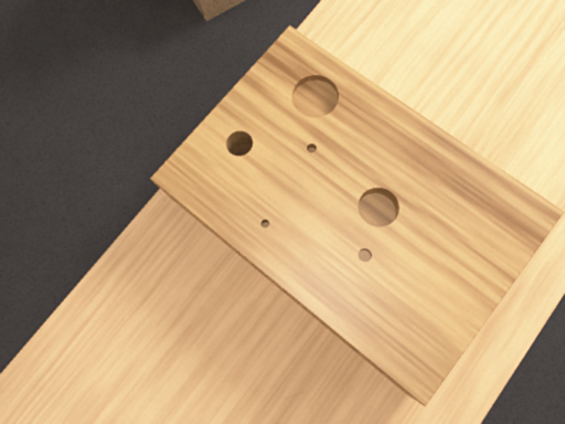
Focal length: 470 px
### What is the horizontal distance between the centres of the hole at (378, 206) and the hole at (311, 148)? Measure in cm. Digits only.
5.0

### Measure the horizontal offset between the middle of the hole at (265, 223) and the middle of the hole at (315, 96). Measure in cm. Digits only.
8.1

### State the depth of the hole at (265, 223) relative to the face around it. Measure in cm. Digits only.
0.7

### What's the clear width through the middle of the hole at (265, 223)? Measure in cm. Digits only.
0.5

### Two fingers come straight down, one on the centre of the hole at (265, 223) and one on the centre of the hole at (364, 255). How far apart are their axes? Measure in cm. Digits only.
5.6

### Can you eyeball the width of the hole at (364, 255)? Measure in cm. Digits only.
0.7

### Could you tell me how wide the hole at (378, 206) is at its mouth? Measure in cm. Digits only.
2.2

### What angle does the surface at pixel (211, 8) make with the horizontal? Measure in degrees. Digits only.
90

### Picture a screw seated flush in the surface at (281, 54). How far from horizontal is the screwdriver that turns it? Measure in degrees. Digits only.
90

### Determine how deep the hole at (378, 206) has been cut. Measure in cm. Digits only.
1.1

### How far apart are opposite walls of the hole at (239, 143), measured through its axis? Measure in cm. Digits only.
1.6

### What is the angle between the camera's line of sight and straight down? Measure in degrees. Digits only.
15

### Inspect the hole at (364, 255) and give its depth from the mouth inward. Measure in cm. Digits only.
0.5

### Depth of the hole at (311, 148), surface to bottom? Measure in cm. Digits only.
0.6

